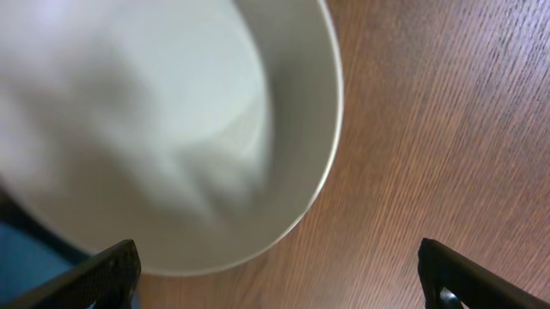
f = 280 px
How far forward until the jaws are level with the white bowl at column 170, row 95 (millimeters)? 105 millimeters
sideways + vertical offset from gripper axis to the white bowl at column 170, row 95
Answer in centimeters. left: 6.6 centimeters, up: 3.1 centimeters
